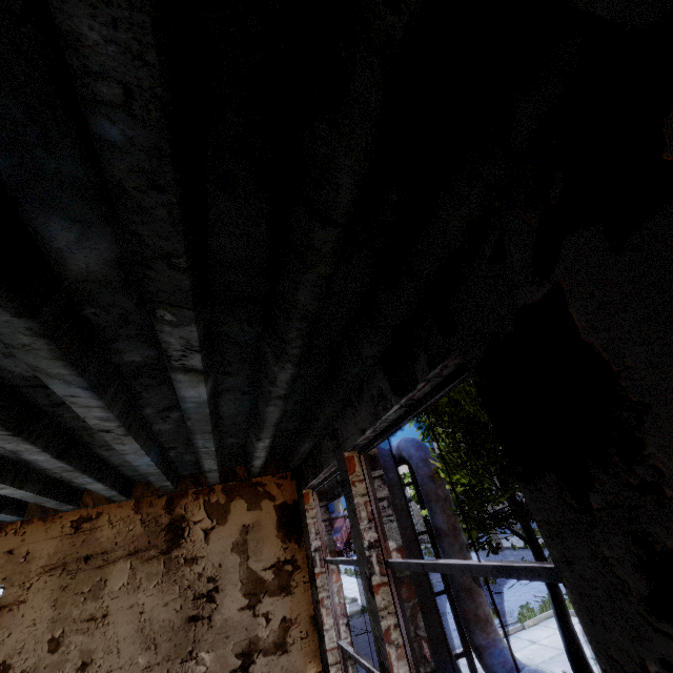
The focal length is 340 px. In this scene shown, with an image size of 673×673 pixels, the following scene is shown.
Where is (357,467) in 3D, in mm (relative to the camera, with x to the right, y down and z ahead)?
(168, 1072, 2756)

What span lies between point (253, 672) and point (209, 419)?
337 centimetres

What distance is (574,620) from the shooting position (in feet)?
32.5

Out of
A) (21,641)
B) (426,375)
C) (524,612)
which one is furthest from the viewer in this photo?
(524,612)

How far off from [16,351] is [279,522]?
13.3 feet

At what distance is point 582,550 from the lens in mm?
940

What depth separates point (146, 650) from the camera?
141 inches

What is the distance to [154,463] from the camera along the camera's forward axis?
3039 mm

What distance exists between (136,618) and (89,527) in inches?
45.1

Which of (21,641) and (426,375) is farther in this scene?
(21,641)

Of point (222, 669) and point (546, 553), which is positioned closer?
point (222, 669)

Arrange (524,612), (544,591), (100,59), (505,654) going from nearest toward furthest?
1. (100,59)
2. (505,654)
3. (524,612)
4. (544,591)

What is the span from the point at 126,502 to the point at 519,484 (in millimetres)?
4733

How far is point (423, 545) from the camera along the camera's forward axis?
132ft

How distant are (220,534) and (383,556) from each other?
2.73 metres

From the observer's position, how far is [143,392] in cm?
218

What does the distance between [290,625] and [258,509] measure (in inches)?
52.0

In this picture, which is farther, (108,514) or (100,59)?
(108,514)

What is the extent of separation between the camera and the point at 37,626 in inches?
136

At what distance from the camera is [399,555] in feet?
8.17

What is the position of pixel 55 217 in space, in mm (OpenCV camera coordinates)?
(-881, -374, 1054)

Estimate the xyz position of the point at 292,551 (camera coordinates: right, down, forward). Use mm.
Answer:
(-567, 2796, 4375)

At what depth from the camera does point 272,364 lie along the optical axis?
190 centimetres
